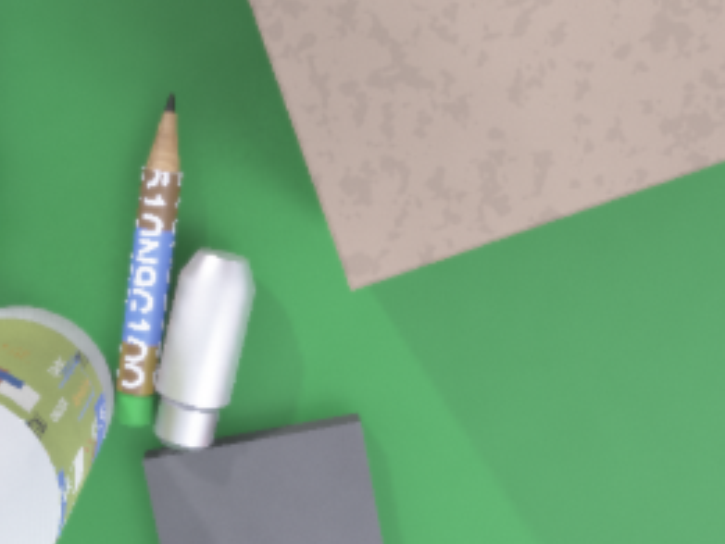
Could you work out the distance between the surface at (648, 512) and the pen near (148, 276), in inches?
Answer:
6.0
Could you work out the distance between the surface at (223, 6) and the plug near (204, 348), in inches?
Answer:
3.5
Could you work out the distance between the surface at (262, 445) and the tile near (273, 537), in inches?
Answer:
1.0
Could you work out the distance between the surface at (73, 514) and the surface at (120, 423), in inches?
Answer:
1.3
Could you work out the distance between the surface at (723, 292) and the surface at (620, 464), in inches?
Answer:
2.1
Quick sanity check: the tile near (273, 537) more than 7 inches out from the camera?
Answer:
Yes
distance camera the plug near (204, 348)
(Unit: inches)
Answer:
11.6
